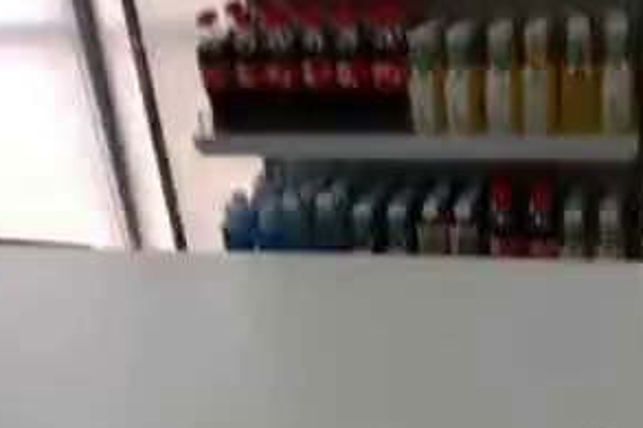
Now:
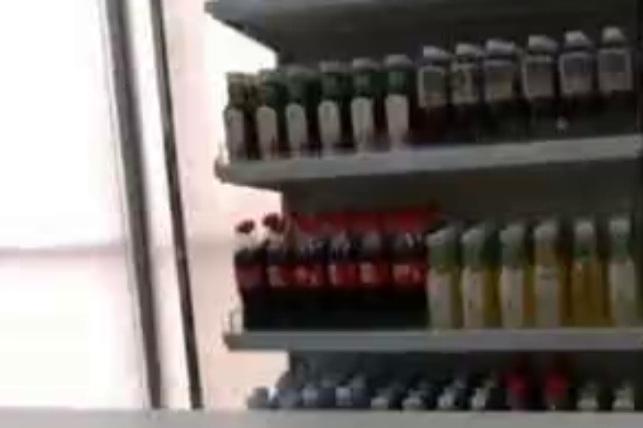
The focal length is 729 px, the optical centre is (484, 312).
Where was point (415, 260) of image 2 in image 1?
[396, 60]
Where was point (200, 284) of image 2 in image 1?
[162, 77]
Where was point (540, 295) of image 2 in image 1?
[529, 101]
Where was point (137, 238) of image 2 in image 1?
[84, 19]
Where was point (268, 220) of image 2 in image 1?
[231, 8]
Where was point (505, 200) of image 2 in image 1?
out of view
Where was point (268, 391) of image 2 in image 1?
[246, 196]
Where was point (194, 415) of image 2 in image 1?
[176, 258]
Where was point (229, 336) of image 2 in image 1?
[200, 141]
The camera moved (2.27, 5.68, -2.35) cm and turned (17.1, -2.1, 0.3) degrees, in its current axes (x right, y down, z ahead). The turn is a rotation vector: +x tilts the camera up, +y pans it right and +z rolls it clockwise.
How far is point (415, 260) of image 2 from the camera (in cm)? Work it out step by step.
Same point in image 1: (396, 60)
Lens distortion: small
With the camera's turn undone = (396, 60) rotated by (-17.1, 2.1, -0.3) degrees = (427, 288)
Shift in y = 288 − 260 = 28 px
Pixels from centre = 288 − 312 = -24 px
Depth = (focal length × move down − pixels from centre × move ahead) ÷ shift = (729 × 5.68 − (-24) × (-2.35)) ÷ 28 = (4140.72 − 56.4) ÷ 28 = 4084.32 ÷ 28 = 145.9 cm
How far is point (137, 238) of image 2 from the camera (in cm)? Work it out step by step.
Same point in image 1: (84, 19)
Lens distortion: small
With the camera's turn undone = (84, 19) rotated by (-17.1, 2.1, -0.3) degrees = (143, 256)
Shift in y = 256 − 238 = 18 px
Pixels from centre = 256 − 312 = -56 px
Depth = (focal length × move down − pixels from centre × move ahead) ÷ shift = (729 × 5.68 − (-56) × (-2.35)) ÷ 18 = (4140.72 − 131.6) ÷ 18 = 4009.12 ÷ 18 = 222.7 cm
